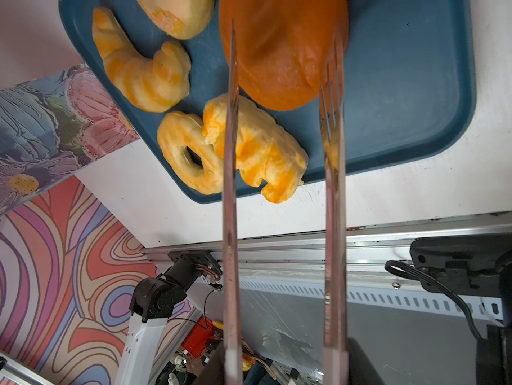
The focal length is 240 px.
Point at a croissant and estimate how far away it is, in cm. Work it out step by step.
Pixel: (153, 83)
Edge pixels: (96, 45), (189, 89)
Apparent span = √((189 - 96)² + (89 - 45)²) = 103 px
True span ≈ 11.1 cm
Depth = focal length × true span / apparent span = 240 × 11.1 / 103 = 25.9 cm
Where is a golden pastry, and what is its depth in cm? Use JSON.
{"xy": [179, 132], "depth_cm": 28.2}
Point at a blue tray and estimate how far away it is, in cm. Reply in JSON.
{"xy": [409, 93], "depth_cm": 17.8}
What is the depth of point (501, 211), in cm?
20.3
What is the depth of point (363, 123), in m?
0.206
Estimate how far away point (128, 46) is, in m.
0.262
